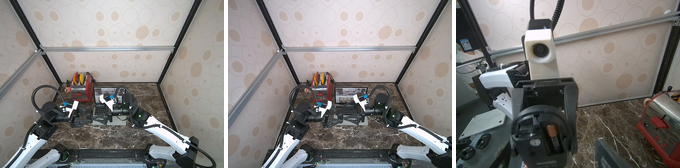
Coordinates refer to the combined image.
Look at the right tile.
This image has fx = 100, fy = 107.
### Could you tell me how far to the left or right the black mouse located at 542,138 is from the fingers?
left: 11 mm

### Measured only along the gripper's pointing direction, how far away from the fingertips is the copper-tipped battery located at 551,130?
9 mm

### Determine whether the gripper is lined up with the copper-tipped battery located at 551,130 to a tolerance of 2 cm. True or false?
true

